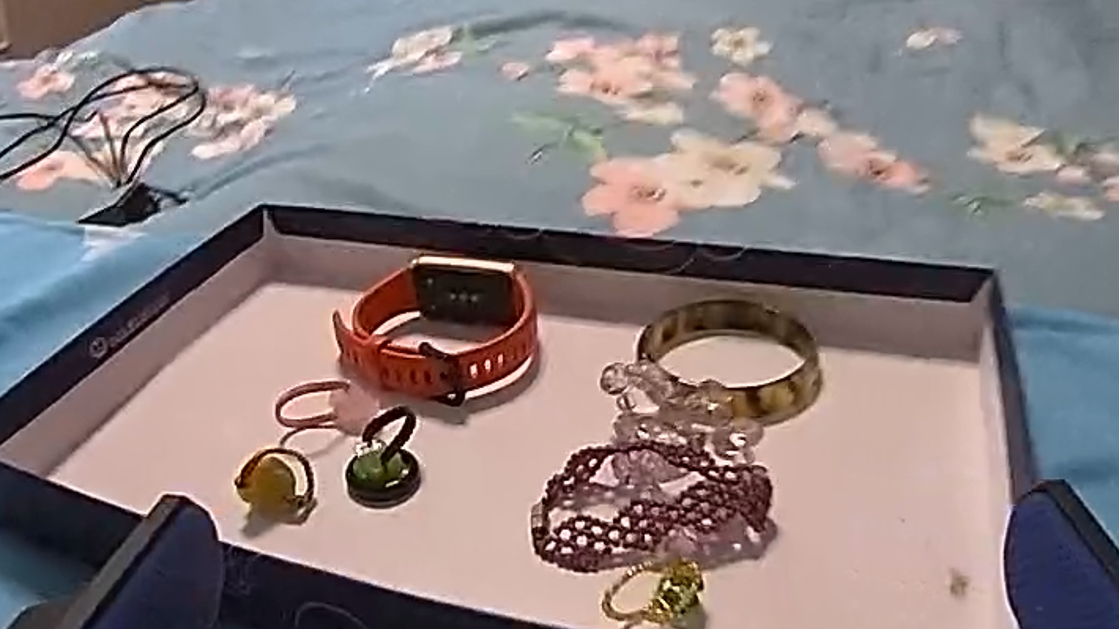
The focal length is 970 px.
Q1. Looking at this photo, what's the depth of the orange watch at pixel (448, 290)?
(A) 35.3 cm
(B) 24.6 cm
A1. A

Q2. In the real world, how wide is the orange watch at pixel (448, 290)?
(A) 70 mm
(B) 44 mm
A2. A

